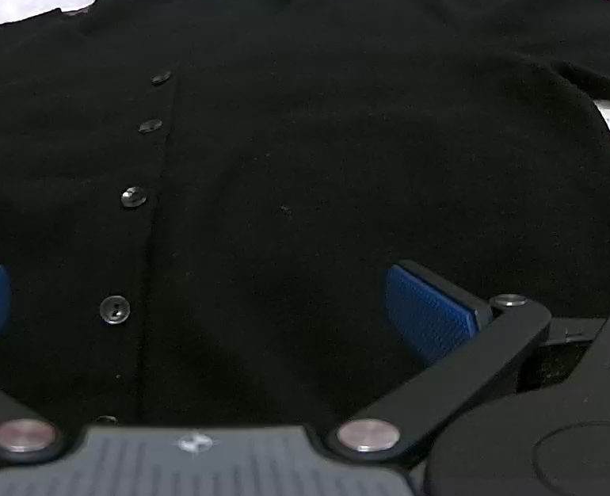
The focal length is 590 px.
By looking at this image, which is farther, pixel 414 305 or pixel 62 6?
pixel 62 6

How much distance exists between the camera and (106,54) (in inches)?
14.39

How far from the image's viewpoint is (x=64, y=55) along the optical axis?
37.2 centimetres

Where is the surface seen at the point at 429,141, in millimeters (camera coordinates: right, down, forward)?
(60, -48, 273)

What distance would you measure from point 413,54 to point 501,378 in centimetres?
28.1

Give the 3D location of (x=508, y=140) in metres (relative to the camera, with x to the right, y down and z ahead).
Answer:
(0.098, -0.046, 0.266)

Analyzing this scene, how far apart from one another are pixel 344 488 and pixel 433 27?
1.125ft

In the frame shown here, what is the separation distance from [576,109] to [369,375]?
6.49 inches

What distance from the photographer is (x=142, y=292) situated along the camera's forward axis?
9.12 inches

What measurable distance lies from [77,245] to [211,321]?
0.08 metres

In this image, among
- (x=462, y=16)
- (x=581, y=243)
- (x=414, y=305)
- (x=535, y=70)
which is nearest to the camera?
(x=414, y=305)

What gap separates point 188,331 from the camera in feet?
0.71

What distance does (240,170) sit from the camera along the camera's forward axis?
269 millimetres

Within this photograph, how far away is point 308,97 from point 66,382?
0.19m

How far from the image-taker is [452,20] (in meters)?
0.35

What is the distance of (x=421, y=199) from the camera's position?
0.25 meters

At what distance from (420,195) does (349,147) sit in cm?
4.5

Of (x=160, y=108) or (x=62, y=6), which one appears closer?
(x=160, y=108)

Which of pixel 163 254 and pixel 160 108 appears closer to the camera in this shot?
pixel 163 254

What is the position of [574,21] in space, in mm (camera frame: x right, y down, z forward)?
(179, -133, 331)

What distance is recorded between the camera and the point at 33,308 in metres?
0.23

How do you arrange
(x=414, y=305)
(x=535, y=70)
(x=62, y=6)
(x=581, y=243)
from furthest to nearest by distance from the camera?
(x=62, y=6) → (x=535, y=70) → (x=581, y=243) → (x=414, y=305)

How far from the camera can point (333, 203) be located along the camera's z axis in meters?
0.25
